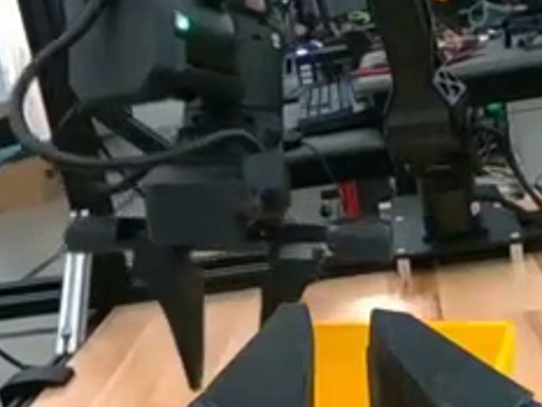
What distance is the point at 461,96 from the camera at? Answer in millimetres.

716

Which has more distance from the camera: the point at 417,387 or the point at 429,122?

point at 429,122

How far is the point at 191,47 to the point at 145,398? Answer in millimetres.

335

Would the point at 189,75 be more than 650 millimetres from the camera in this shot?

no

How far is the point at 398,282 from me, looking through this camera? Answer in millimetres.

729

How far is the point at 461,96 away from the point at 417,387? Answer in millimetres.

669

